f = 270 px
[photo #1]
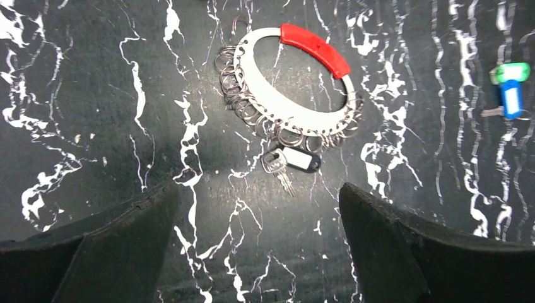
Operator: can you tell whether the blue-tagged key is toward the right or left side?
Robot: Right.
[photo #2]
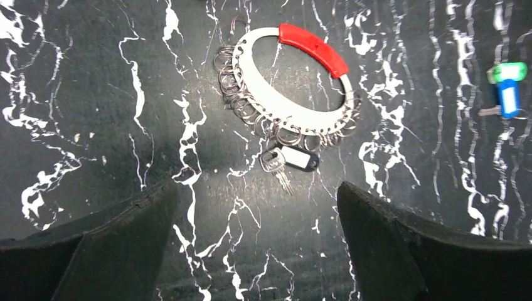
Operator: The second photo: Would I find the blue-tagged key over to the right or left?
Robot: Right.
